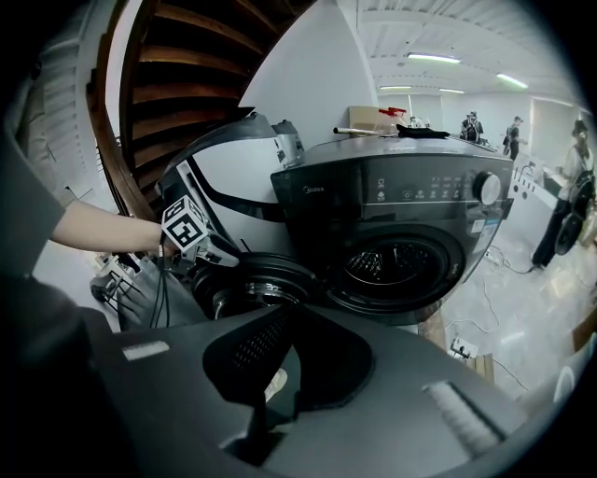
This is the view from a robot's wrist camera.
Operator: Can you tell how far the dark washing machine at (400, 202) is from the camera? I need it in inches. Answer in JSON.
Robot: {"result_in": 9.4}
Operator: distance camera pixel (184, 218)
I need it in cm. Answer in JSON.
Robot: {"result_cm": 21.3}
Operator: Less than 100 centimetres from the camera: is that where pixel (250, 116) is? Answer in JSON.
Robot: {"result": true}
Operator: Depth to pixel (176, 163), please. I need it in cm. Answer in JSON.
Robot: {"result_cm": 45.3}
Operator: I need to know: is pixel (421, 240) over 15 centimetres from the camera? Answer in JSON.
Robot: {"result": true}
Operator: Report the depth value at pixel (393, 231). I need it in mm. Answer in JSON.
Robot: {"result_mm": 291}
